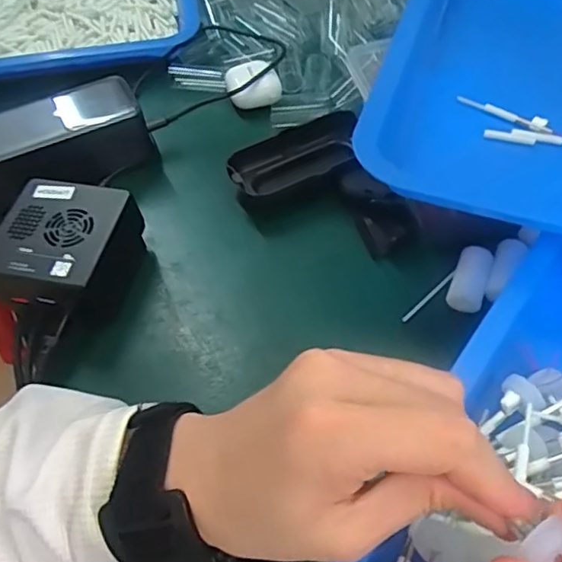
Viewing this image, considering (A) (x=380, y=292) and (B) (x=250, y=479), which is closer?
(B) (x=250, y=479)

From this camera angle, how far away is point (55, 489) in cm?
23.7

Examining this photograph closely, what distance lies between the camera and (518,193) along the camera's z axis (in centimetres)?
31.9

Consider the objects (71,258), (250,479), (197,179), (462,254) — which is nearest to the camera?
(250,479)

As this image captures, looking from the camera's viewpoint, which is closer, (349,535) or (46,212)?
(349,535)

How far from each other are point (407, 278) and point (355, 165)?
0.297 feet

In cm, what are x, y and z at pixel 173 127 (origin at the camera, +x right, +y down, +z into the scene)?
(-8.6, -12.3, 44.8)

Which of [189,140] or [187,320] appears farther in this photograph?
[189,140]

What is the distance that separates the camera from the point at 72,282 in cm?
32.4

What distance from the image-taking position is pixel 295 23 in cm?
51.1

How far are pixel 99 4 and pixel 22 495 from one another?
491 mm

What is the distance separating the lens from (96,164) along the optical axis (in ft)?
1.353

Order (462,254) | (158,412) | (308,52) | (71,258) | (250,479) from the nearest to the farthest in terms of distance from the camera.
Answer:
(250,479), (158,412), (71,258), (462,254), (308,52)

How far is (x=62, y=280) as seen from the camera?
32.4 cm

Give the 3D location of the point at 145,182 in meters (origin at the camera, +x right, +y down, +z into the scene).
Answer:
(-0.101, -0.074, 0.424)

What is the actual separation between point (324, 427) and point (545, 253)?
209 mm

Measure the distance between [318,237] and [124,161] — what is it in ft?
0.506

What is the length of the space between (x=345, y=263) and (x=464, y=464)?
0.231m

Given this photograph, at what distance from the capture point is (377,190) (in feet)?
1.303

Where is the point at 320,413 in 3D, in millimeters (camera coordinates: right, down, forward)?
(12, 39, 171)

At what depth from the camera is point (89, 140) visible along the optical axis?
1.332ft

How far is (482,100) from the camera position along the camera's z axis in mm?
369

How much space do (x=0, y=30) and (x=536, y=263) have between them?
523mm
